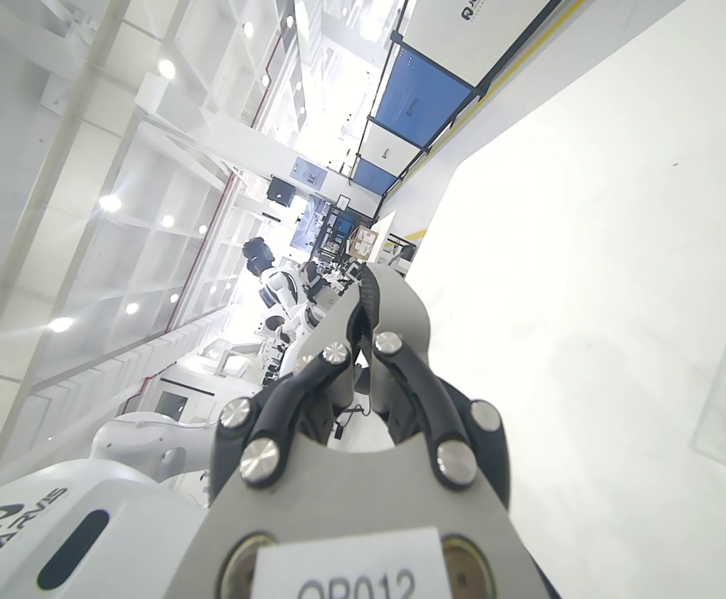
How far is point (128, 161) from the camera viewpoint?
10.453ft

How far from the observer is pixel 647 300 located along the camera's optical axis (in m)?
0.210

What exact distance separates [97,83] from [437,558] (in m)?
4.441

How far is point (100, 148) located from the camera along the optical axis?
8.979 ft

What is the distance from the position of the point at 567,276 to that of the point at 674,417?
15.5cm

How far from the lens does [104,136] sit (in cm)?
273.0

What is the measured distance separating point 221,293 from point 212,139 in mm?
3017

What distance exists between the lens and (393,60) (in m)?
2.397

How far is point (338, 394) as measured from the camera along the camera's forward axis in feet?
0.280

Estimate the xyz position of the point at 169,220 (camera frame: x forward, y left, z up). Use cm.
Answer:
(409.5, 343.0, 97.3)

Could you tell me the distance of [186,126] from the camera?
128.95 inches

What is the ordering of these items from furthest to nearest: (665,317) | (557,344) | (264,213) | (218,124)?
(264,213) → (218,124) → (557,344) → (665,317)

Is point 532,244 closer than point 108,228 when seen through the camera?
Yes

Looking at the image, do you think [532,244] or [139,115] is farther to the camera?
[139,115]

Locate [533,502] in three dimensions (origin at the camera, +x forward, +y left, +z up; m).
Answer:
(0.224, -0.135, -0.196)

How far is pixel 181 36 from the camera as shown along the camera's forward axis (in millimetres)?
2884

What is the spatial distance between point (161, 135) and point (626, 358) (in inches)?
196.36

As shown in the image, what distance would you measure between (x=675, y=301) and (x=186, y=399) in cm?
558.9

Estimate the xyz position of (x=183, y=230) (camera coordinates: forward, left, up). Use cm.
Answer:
(439.7, 344.9, 88.7)

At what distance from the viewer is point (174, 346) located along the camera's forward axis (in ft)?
14.405

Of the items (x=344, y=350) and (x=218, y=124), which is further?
(x=218, y=124)

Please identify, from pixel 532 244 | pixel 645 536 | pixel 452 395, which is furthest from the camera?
pixel 532 244

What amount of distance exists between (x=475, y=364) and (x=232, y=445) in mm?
366
